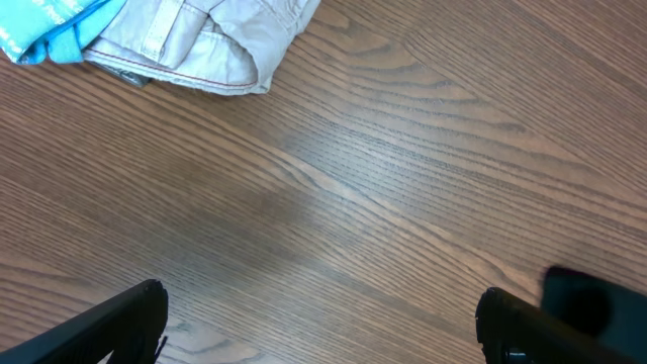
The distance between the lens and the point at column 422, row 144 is 29cm.
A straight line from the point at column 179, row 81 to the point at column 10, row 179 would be 16cm long.
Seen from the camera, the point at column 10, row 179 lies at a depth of 25cm.
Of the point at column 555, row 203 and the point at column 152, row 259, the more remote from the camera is the point at column 555, row 203.
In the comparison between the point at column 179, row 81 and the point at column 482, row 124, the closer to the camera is the point at column 179, row 81.
